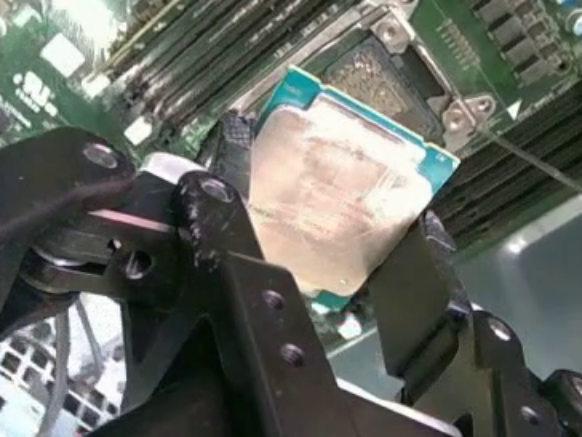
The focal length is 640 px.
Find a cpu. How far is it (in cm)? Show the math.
Pixel: (344, 199)
Opposite edges: (255, 128), (397, 241)
Apparent span = sqrt((397 - 255)^2 + (241 - 128)^2) = 181 px
Real span: about 4.3 cm
Depth = focal length * real span / apparent span = 640 * 4.3 / 181 = 15.2 cm
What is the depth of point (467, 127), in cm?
25.6
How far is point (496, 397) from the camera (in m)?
0.095
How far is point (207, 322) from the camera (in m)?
0.090
